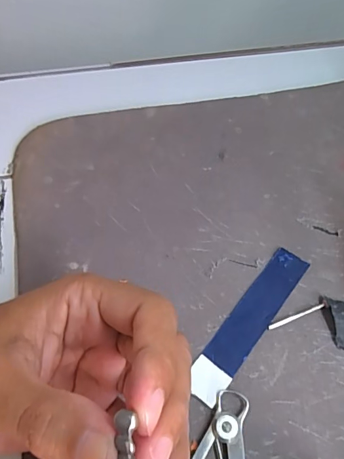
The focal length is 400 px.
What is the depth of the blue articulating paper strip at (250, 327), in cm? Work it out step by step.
Edges: (296, 255), (194, 396)
Actual size ≈ 9.9 cm
Apparent size = √((296 − 194)² + (396 − 255)²) = 174 px
Depth = focal length × actual size / apparent size = 400 × 9.9 / 174 = 22.8 cm
